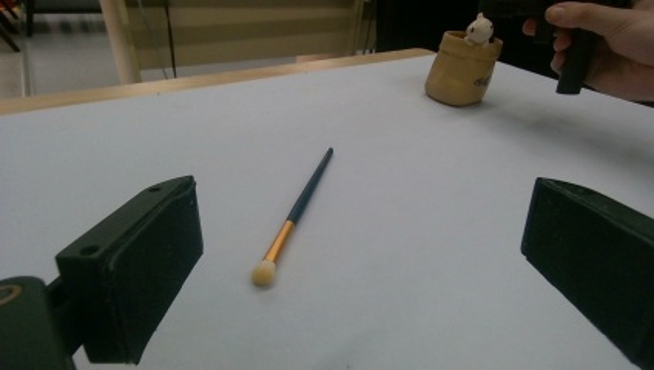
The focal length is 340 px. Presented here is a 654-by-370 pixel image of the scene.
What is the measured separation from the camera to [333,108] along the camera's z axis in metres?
0.386

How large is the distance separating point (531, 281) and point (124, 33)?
1.606m

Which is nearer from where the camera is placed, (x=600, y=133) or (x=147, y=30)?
(x=600, y=133)

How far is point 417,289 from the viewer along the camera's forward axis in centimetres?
18.9

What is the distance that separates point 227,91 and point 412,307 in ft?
1.057

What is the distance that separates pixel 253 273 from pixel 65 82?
2.540 meters

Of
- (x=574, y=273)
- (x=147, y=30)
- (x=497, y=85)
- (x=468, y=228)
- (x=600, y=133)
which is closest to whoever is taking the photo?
(x=574, y=273)

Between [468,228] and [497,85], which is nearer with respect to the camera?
[468,228]

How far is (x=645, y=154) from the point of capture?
14.34 inches

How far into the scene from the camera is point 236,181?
0.835 ft

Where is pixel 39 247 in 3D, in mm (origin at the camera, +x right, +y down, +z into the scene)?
(-161, 35, 186)

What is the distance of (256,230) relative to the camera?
21.4 cm

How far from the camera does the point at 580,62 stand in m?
0.361

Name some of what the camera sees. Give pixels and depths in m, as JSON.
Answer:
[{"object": "cup", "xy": [461, 73], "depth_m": 0.403}]

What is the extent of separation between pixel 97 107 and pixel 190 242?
323 mm

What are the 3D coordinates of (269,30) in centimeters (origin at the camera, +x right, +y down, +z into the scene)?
(-28.5, -76.8, 165.0)

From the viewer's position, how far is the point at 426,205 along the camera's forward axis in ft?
0.829

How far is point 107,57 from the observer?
8.076ft
